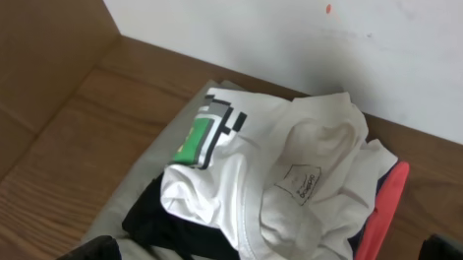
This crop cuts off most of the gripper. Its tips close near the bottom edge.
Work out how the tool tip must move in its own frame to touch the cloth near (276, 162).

Right by 0.5 centimeters / down by 10.6 centimeters / forward by 23.4 centimeters.

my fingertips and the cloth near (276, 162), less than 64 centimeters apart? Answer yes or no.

Yes.

